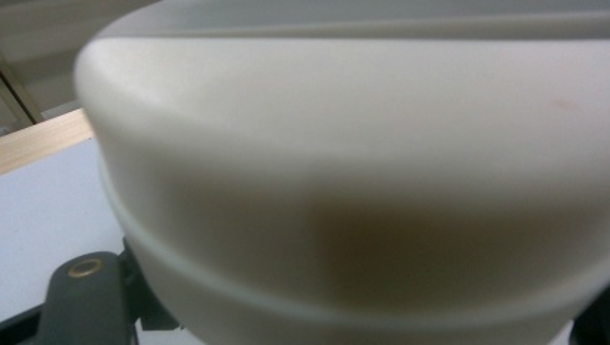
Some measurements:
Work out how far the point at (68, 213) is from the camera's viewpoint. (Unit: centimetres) It's roughly 17.2 cm from the lens.
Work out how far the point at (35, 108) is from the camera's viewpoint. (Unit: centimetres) It's roughly 110.5 cm from the lens.
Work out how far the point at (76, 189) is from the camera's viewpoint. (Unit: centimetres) It's roughly 18.6 cm from the lens.
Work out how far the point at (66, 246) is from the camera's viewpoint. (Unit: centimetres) It's roughly 15.5 cm from the lens.
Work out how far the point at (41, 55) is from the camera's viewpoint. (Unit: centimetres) It's roughly 106.3 cm from the lens.
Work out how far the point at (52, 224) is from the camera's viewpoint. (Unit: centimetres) It's roughly 16.5 cm from the lens.
